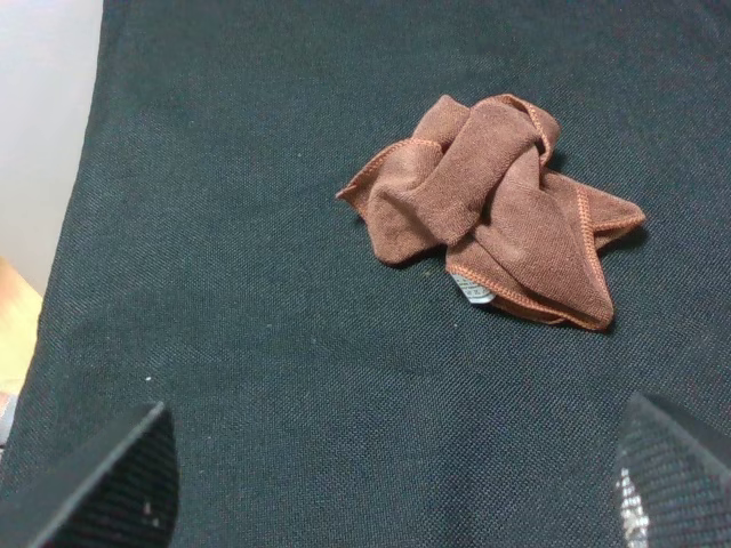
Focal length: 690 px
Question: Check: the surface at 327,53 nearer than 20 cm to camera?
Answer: Nope

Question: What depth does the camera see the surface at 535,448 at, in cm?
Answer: The surface at 535,448 sits about 35.5 cm away.

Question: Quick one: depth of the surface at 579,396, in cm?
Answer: Looks like 36.9 cm.

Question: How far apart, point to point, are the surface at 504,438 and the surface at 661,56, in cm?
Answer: About 31.2 cm apart.

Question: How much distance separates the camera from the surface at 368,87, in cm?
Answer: Roughly 50.0 cm from the viewpoint.

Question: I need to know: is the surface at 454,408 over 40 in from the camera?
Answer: Nope

